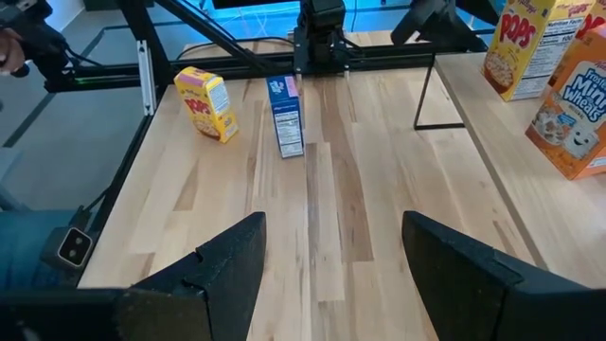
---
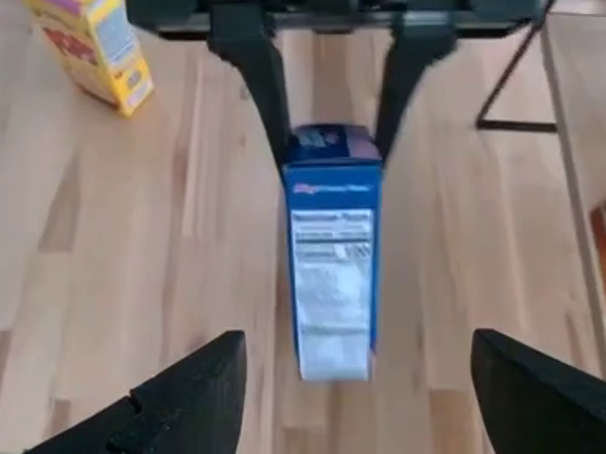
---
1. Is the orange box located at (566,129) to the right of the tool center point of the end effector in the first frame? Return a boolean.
true
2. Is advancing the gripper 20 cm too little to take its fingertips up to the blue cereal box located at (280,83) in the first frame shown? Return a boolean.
true
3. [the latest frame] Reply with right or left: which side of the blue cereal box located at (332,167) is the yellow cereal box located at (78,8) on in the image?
left
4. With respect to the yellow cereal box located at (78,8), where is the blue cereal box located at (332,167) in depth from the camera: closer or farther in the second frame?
closer
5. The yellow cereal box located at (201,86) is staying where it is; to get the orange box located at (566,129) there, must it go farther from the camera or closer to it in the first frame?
farther
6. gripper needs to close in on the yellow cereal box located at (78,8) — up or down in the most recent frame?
up
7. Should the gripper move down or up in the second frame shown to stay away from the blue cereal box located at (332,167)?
down
